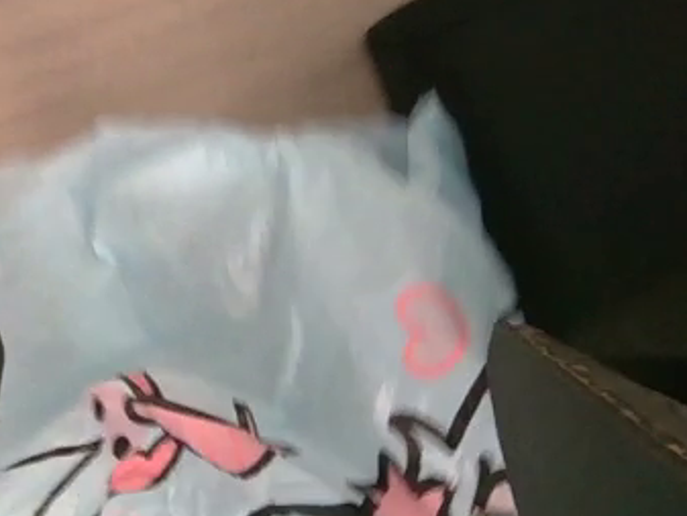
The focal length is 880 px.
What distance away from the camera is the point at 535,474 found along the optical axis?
0.436ft

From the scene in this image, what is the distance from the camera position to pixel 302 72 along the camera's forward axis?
325 mm

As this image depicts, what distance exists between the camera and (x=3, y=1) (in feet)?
0.958

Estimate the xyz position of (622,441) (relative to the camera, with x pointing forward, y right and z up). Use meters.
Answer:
(0.102, 0.031, -0.020)

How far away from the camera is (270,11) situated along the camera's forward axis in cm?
32.3

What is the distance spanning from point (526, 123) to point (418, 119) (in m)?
0.039

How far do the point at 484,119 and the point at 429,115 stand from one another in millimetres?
19

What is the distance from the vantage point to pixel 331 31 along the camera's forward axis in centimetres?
33.1

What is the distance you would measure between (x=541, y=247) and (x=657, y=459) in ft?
0.691

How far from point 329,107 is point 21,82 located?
11.0 cm

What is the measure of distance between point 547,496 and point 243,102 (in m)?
0.218

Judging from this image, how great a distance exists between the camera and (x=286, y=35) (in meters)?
0.324

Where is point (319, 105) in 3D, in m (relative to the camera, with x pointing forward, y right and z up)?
(0.325, -0.010, 0.056)

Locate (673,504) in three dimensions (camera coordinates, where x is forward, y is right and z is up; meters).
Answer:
(0.090, 0.032, -0.024)

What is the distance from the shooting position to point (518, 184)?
0.301m

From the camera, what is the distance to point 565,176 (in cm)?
28.6

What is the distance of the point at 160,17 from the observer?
0.309 metres

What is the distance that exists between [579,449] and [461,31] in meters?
0.214
